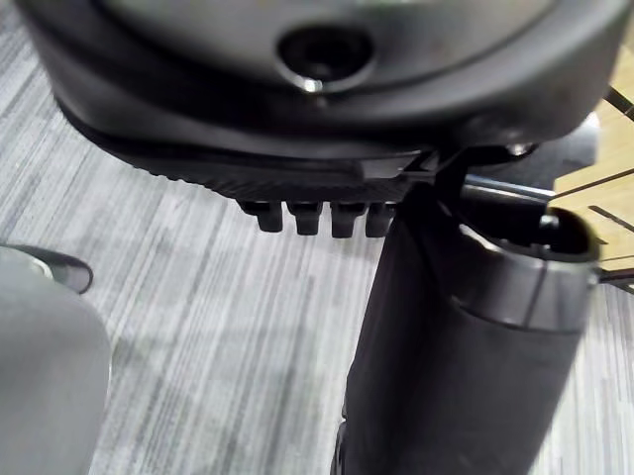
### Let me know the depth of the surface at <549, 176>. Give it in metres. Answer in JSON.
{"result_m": 0.053}

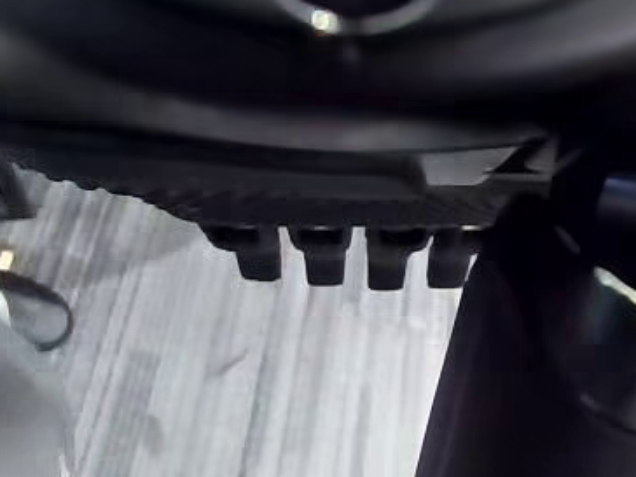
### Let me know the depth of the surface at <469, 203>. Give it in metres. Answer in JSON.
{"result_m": 0.074}

